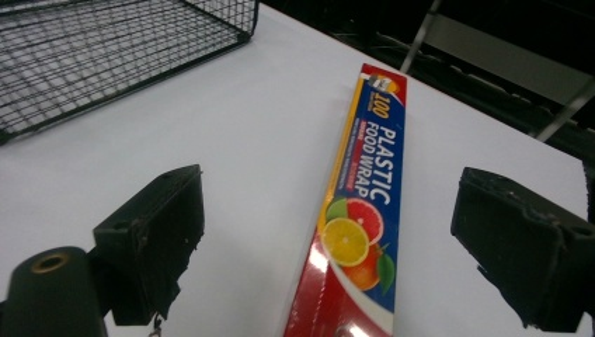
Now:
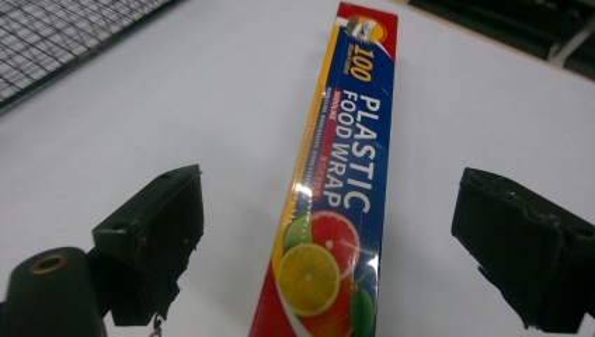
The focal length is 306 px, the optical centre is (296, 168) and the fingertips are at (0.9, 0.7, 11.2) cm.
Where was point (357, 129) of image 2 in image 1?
[378, 149]
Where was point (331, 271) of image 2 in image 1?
[362, 239]
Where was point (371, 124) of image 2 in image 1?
[389, 147]
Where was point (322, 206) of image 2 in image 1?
[354, 195]
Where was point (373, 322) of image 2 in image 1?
[393, 281]
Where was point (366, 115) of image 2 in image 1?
[385, 141]
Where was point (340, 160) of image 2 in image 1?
[366, 167]
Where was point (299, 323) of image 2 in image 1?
[340, 270]
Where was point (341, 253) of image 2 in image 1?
[369, 228]
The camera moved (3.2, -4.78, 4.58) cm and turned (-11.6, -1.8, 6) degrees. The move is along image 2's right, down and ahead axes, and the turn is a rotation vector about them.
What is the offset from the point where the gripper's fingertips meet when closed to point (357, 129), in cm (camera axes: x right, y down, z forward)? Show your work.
In image 1: (378, 149)
Lens distortion: small
With the camera's turn undone = (378, 149) rotated by (11.6, 1.8, -6) degrees = (386, 75)
Disparity in y = 75 - 129 = -54 px
Pixels from centre = 75 - 168 = -93 px
Depth = (focal length * move down - pixels from centre * move ahead) / disparity = (306 * (-4.78) - (-93) * 4.58) / (-54) = (-1462.68 - (-425.94)) / (-54) = -1036.74 / (-54) = 19.2 cm
Right of the camera = (x - centre x) * depth / focal length = (357 - 296) * 19.2 / 306 = 3.8 cm
Down from the camera = (y - centre y) * depth / focal length = (129 - 168) * 19.2 / 306 = -2.4 cm
From the fingertips = (right, down, depth) - fingertips = (3.8, -2.4, 19.2) - (0.9, 0.7, 11.2) = (2.9, -3.1, 8.0) cm
Between the fingers? no
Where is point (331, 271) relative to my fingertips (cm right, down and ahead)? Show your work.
In image 1: (362, 239)
Lens distortion: small
With the camera's turn undone = (362, 239) rotated by (11.6, 1.8, -6) degrees = (374, 169)
Disparity in y = 169 - 271 = -102 px
Pixels from centre = 169 - 168 = 1 px
Depth = (focal length * move down - pixels from centre * move ahead) / disparity = (306 * (-4.78) - 1 * 4.58) / (-102) = (-1462.68 - 4.58) / (-102) = -1467.26 / (-102) = 14.4 cm
Right of the camera = (x - centre x) * depth / focal length = (331 - 296) * 14.4 / 306 = 1.6 cm
Down from the camera = (y - centre y) * depth / focal length = (271 - 168) * 14.4 / 306 = 4.8 cm
From the fingertips = (right, down, depth) - fingertips = (1.6, 4.8, 14.4) - (0.9, 0.7, 11.2) = (0.7, 4.1, 3.2) cm
Between the fingers? no
